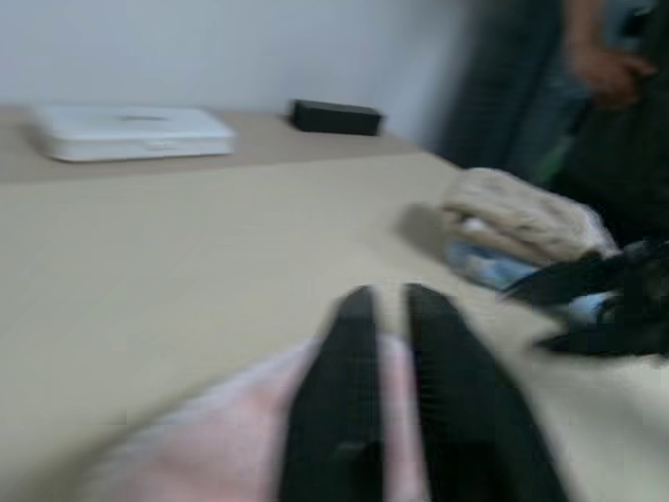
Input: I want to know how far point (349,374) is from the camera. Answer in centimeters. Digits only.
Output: 6.9
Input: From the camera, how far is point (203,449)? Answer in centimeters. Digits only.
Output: 21.9
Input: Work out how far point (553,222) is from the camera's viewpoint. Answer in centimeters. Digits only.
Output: 44.9
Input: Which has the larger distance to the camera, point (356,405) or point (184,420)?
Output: point (184,420)
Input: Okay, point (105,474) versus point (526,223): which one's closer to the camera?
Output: point (105,474)
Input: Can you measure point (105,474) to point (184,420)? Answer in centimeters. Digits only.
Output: 4.2
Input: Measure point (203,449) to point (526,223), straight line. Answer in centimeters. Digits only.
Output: 34.9
